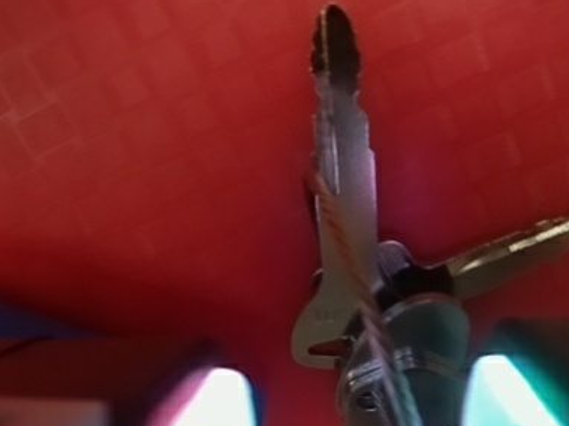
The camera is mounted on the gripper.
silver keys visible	yes
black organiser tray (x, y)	black organiser tray not visible
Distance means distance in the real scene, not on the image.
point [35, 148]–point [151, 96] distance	23 mm
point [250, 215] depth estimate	85 mm
